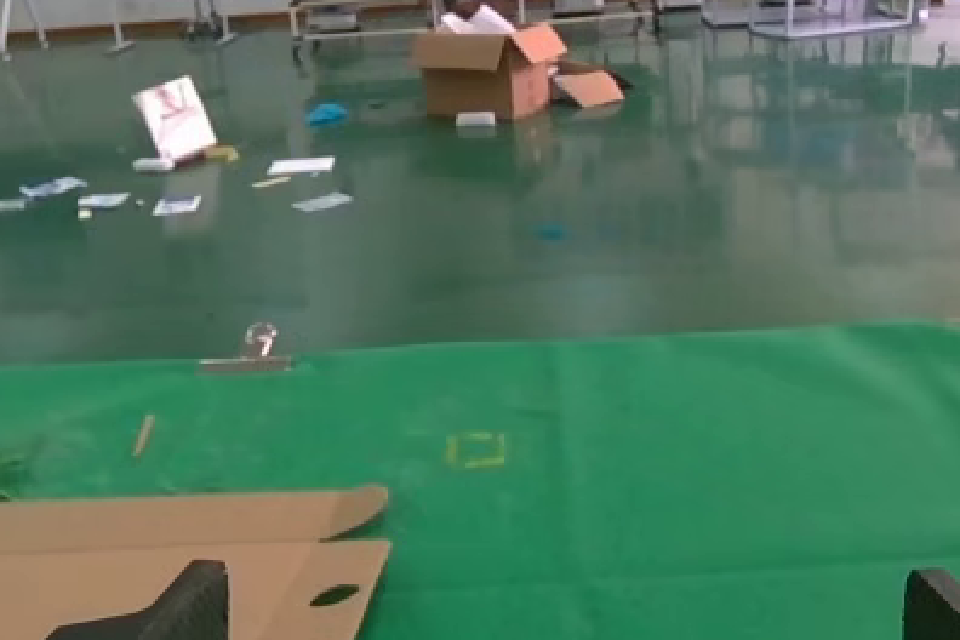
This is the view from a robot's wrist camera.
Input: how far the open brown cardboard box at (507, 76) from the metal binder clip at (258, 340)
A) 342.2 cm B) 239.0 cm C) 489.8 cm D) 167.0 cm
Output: A
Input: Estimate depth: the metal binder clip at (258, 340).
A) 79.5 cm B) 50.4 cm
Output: A
